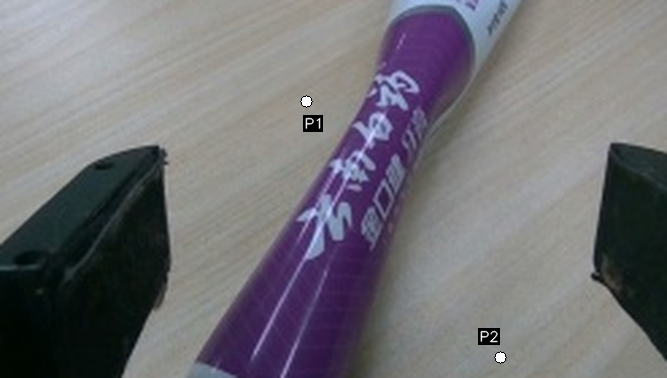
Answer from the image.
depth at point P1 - 18 cm
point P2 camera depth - 14 cm
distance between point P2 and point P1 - 9 cm
